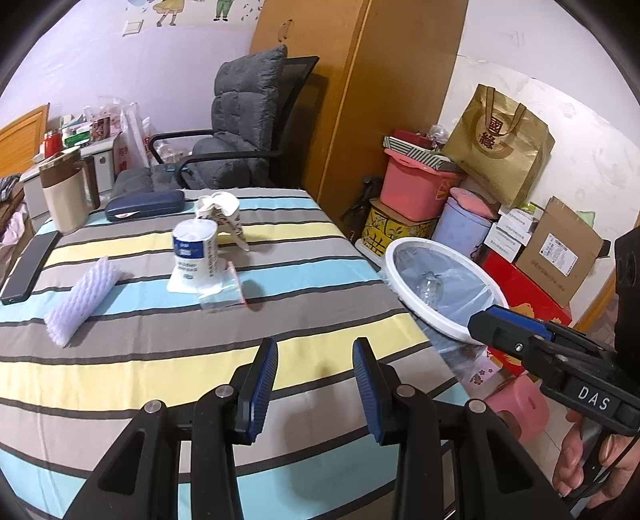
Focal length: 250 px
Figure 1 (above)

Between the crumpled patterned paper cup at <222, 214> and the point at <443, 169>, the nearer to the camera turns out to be the crumpled patterned paper cup at <222, 214>.
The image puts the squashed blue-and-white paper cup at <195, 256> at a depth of 213 millimetres.
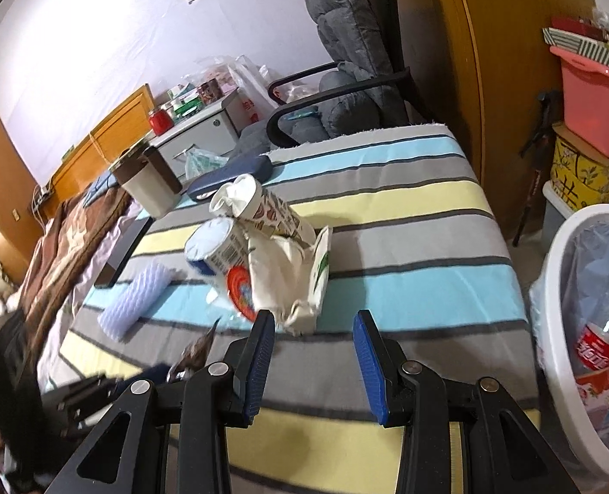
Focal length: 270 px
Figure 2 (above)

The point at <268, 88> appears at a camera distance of 769 millimetres.
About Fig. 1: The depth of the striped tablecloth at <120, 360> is 152 millimetres.
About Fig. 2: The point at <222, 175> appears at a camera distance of 372 millimetres.
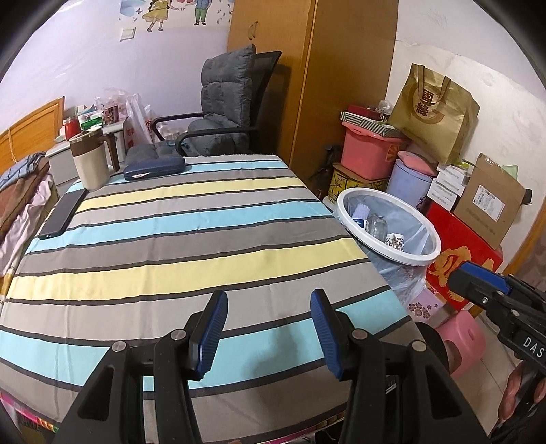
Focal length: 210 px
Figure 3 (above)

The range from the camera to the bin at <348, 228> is 334 millimetres.
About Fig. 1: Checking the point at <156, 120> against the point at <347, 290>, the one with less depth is the point at <347, 290>.
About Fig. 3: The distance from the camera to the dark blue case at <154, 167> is 388 millimetres.
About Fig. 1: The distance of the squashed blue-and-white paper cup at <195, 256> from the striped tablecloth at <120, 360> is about 122 millimetres.
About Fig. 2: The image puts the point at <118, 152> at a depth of 1106 millimetres.
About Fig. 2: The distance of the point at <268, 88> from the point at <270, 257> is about 796 millimetres.
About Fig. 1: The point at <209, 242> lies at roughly 213 millimetres from the camera.
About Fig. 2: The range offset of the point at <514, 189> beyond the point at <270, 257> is 345 millimetres.
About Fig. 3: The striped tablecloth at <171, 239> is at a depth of 261 millimetres.
